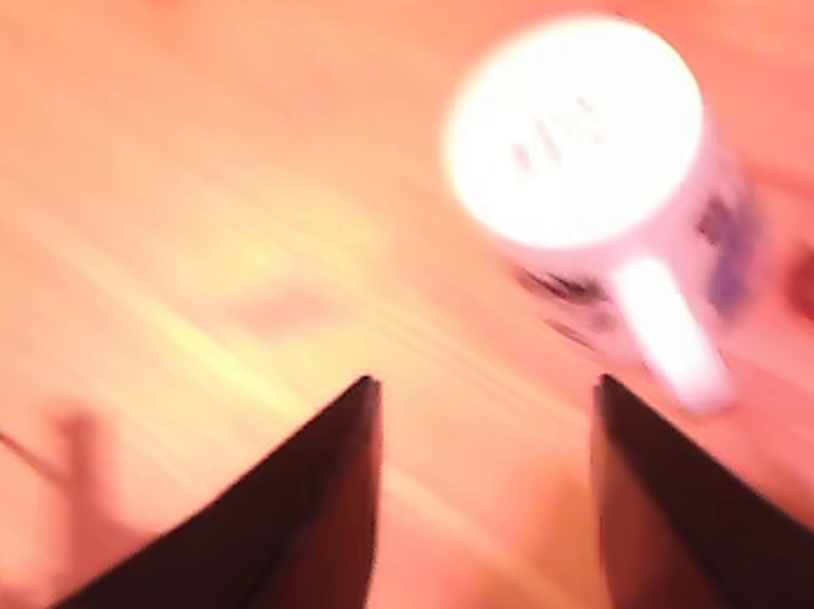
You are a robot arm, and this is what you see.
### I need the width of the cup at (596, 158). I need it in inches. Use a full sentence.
The estimated width of the cup at (596, 158) is 2.7 inches.

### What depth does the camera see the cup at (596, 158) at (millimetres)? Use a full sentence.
Along the camera's viewing axis, the cup at (596, 158) is 289 millimetres out.

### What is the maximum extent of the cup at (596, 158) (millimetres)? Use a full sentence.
The object referred to as the cup at (596, 158) is roughly 113 millimetres long.

